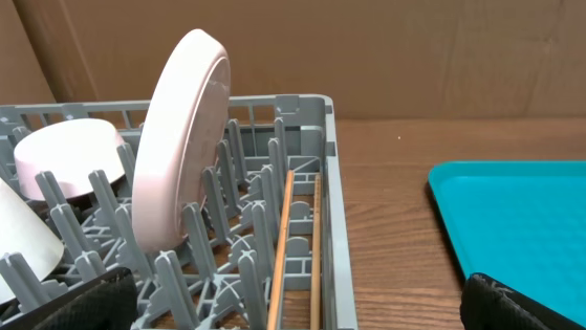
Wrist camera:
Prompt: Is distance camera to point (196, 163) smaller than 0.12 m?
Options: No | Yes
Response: No

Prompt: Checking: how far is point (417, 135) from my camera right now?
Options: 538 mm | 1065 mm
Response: 538 mm

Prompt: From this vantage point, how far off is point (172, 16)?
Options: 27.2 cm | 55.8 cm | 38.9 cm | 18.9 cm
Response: 55.8 cm

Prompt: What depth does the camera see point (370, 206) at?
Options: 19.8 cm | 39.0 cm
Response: 39.0 cm

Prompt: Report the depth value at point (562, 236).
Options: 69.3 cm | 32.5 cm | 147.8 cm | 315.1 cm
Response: 32.5 cm

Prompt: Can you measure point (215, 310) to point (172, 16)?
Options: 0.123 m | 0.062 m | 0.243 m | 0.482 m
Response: 0.482 m

